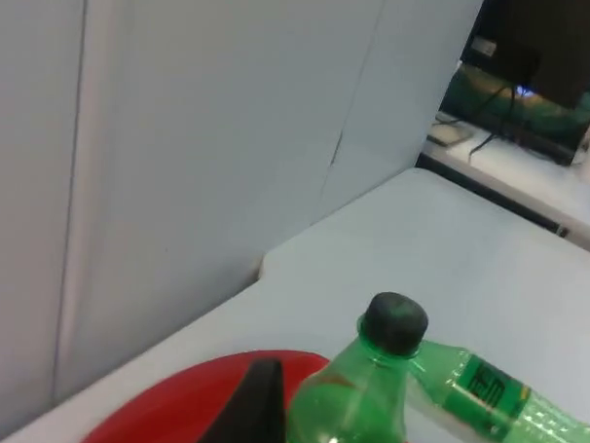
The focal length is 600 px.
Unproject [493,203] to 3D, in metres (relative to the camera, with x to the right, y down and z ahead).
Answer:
(0.344, -0.030, 1.039)

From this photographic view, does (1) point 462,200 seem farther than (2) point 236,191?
Yes

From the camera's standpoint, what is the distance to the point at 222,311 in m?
0.609

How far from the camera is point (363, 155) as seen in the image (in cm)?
83.2

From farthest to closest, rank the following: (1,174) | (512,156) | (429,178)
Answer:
(512,156) > (429,178) > (1,174)

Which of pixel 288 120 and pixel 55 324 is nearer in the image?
pixel 55 324

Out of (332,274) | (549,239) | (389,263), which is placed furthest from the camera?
(549,239)

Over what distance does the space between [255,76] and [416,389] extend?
336 millimetres

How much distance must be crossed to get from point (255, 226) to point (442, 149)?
0.616 metres

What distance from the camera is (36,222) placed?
382 mm

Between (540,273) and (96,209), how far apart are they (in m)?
0.676

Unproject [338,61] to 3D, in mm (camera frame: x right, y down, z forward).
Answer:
(45, -164, 619)

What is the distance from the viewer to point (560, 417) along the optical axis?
53.4 centimetres

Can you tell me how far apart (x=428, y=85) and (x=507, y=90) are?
0.516 meters

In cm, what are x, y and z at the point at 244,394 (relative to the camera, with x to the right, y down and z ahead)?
(-0.8, 2.9, 9.8)

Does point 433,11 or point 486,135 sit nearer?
point 433,11

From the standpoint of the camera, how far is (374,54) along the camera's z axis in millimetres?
686

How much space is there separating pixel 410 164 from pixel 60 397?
71.2 cm

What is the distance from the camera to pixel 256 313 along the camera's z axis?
62.0 centimetres

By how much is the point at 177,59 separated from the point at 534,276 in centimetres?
64.4

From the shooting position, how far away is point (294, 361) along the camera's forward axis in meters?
0.542

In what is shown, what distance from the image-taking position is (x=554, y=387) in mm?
653

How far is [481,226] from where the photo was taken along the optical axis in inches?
37.44
